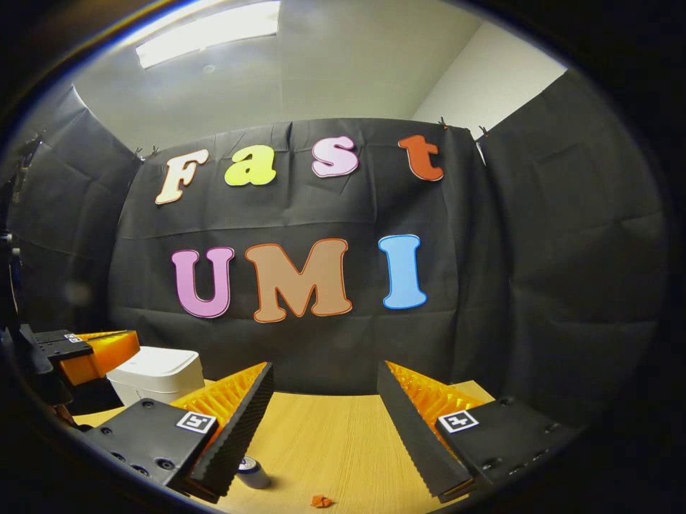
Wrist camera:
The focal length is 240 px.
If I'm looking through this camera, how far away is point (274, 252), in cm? ~84.7 centimeters
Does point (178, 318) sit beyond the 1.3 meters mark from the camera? no
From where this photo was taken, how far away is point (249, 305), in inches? ~31.7 inches
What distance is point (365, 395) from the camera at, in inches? ~29.3 inches
